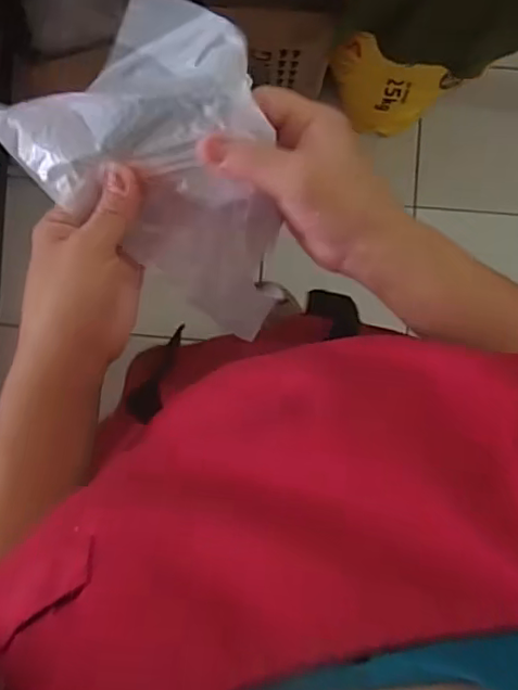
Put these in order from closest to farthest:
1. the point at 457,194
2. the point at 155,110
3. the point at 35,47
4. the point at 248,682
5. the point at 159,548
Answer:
the point at 248,682
the point at 159,548
the point at 155,110
the point at 35,47
the point at 457,194

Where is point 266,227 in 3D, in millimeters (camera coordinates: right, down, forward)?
(5, -74, 403)

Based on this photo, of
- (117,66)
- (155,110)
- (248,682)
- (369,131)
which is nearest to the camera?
(248,682)

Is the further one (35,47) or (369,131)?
(369,131)

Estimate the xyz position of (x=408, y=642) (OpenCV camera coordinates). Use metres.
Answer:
(0.037, 0.073, 0.178)

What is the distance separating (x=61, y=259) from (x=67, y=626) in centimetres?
20.0

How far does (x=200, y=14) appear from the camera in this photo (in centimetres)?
39.5

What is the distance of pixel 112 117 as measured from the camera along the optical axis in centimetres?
36.1

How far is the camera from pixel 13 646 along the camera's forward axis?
0.766 feet

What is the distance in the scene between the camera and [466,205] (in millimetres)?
1366

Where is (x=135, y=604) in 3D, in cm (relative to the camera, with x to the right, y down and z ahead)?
(-3.8, 7.9, 21.7)

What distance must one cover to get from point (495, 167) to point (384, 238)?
1104mm

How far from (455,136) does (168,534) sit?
1269mm

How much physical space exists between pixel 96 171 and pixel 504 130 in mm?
1151

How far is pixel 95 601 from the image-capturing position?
0.227 m

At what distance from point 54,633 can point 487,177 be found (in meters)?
1.307

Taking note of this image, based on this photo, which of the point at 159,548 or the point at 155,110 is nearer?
the point at 159,548

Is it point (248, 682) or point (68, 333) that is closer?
point (248, 682)

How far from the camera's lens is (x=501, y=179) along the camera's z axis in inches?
52.41

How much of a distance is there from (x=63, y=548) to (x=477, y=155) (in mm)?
1281

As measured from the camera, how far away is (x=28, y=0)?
0.844 m

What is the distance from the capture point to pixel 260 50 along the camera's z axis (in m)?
0.951

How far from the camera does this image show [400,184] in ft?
4.319
